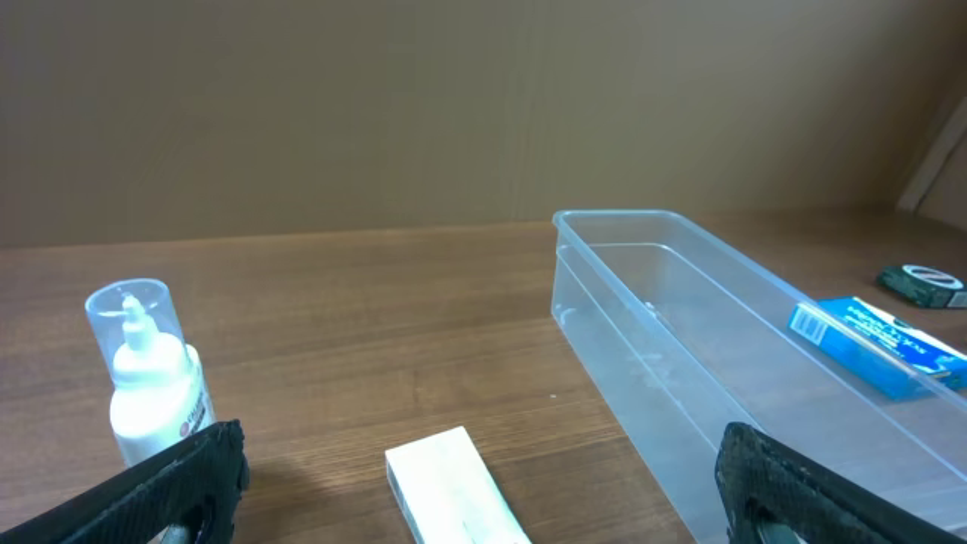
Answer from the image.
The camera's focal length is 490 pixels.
Sharing only one half of the picture, right or left, which half would mostly show the container at pixel (680, 292)? Answer: right
To approach the container at pixel (680, 292), should a gripper at the image's centre head right or left in the picture? Answer: right
